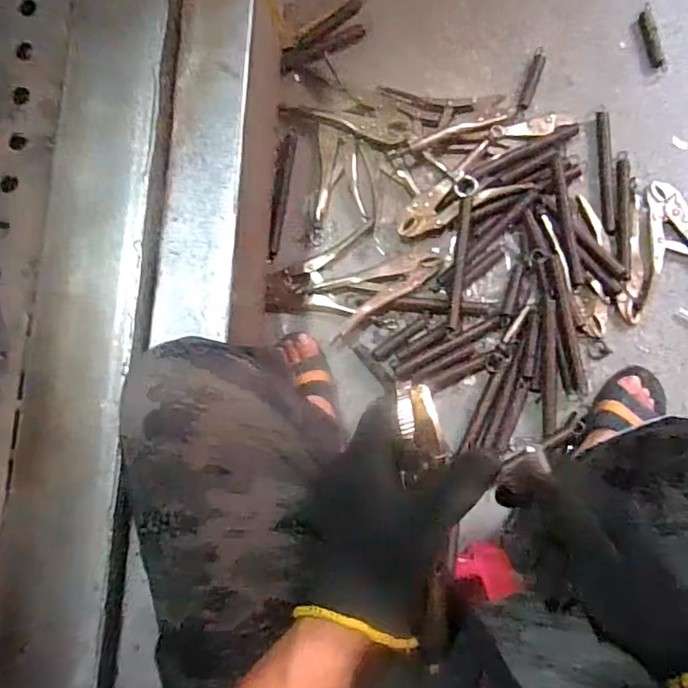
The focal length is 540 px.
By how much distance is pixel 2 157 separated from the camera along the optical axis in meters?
0.602

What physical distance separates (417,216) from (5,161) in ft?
1.731

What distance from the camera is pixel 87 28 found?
0.604m

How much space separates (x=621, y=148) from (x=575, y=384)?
0.383m

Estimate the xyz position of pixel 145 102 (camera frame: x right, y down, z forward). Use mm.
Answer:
(-206, -253, 580)

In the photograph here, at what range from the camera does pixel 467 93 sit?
893 mm

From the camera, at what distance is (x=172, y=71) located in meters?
0.616

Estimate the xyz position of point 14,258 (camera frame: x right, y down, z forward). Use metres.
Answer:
(-0.333, -0.087, 0.570)

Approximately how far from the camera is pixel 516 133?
33.27 inches

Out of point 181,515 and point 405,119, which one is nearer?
point 181,515

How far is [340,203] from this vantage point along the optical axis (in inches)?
34.03

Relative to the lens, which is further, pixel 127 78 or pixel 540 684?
pixel 127 78

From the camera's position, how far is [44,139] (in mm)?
599

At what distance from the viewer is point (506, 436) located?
0.800 metres

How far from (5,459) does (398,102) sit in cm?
72.6

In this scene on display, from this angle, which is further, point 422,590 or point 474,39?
point 474,39

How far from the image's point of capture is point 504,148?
33.08 inches

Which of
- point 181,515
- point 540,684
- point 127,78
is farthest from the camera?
point 127,78

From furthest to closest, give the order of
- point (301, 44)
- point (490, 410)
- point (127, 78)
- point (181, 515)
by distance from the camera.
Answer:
point (301, 44), point (490, 410), point (127, 78), point (181, 515)

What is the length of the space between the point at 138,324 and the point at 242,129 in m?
0.242

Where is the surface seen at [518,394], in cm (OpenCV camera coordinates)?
(26.2, 7.5, 79.9)

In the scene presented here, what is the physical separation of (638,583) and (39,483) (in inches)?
20.56

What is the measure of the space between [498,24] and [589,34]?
0.495 ft
